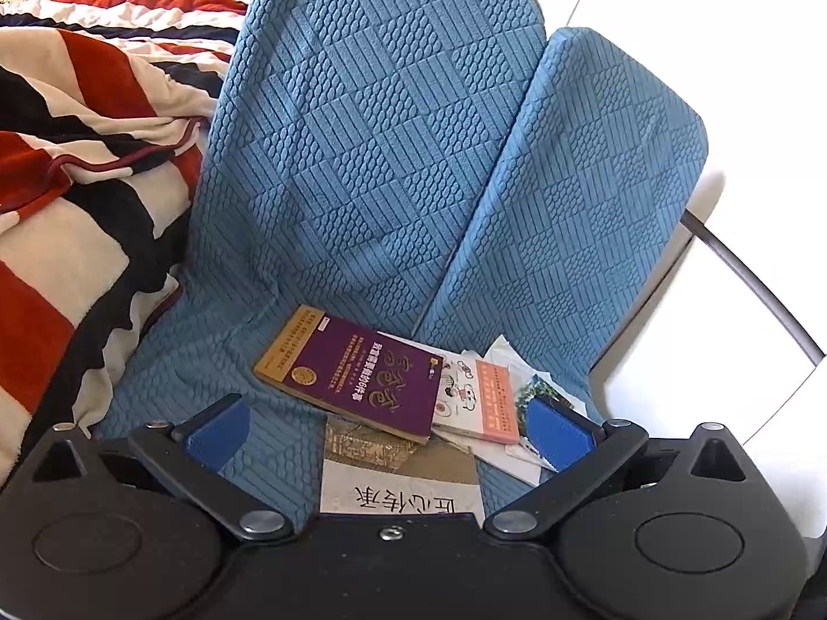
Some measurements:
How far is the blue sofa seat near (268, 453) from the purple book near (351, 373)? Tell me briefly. Looks like 158 millimetres.
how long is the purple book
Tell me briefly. 223 millimetres.
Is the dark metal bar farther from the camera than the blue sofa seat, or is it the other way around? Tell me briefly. The more distant is the dark metal bar.
